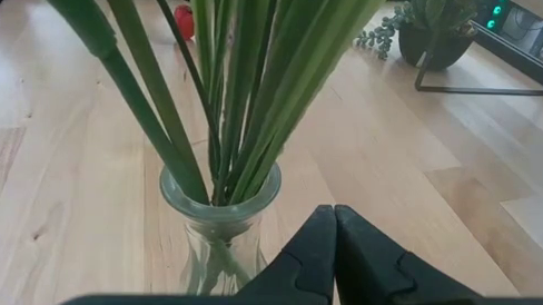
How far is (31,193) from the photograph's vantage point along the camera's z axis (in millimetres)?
266

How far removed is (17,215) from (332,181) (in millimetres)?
224

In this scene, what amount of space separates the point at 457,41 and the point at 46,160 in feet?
1.501

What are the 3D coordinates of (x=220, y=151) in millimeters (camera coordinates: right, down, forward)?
(-14, 0, 102)

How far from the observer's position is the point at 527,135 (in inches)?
14.81

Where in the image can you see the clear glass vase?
(218, 233)

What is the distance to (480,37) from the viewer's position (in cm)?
58.1

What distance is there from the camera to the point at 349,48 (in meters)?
0.517

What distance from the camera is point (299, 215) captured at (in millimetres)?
266

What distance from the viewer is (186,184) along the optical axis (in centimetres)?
10.4

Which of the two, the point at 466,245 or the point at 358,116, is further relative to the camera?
the point at 358,116

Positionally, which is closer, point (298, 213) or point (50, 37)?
point (298, 213)

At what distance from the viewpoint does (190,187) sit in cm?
10.5

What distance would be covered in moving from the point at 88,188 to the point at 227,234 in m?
0.203

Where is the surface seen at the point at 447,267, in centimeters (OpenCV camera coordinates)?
(12.1, 7.9, 23.6)

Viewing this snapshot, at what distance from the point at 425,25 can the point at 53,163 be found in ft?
1.383

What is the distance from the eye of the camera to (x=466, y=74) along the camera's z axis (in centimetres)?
48.6

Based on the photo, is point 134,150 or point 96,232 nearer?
point 96,232
